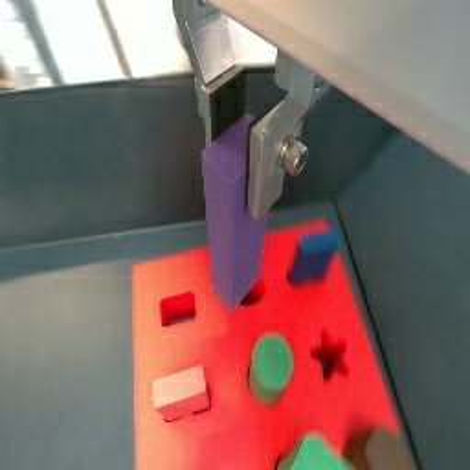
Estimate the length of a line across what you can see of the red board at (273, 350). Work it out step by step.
Actual span ≈ 22.8 cm
Endpoints: (135, 382), (364, 329)
Span in the image = sqrt((364 - 135)^2 + (382 - 329)^2) = 235 px
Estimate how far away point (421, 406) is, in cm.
28.7
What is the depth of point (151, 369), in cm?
27.2
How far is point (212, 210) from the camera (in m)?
0.161
